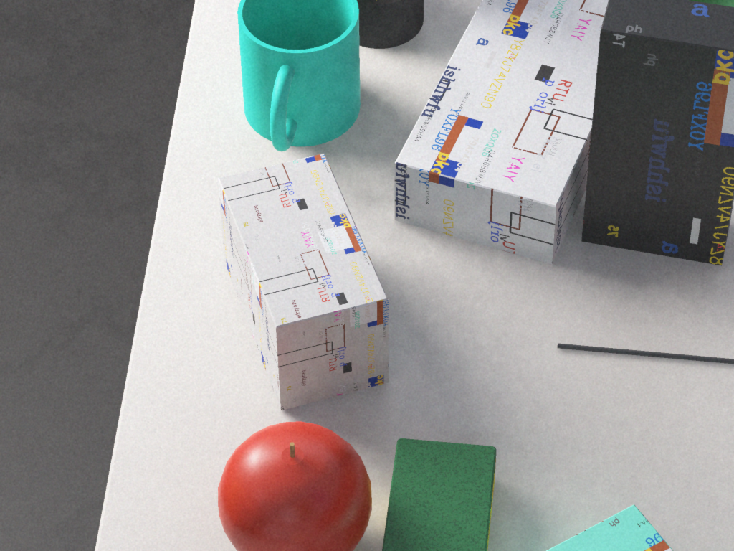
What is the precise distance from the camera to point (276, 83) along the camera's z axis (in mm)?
1414

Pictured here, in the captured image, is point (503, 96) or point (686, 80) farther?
point (503, 96)

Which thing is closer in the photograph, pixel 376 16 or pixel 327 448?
pixel 327 448

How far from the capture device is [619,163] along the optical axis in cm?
136.1

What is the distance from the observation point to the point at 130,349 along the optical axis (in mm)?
2228

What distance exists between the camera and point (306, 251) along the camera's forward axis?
1.31 metres

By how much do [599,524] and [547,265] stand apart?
0.23 metres

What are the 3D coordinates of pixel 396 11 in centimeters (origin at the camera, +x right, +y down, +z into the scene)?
(1.9, -17.4, 151.5)

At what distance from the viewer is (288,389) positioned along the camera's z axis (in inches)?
52.01

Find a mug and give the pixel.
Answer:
[299, 79]

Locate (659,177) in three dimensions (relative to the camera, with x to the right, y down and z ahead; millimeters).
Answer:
(174, -58, 1362)

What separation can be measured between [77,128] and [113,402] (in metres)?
0.38

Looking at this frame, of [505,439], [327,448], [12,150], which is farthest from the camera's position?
[12,150]

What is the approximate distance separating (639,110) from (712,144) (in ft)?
0.16

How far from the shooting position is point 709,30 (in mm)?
1286

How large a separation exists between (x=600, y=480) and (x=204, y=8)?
0.47 metres

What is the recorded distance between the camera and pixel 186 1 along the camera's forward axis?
256.1 centimetres

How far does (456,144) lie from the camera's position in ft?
4.61
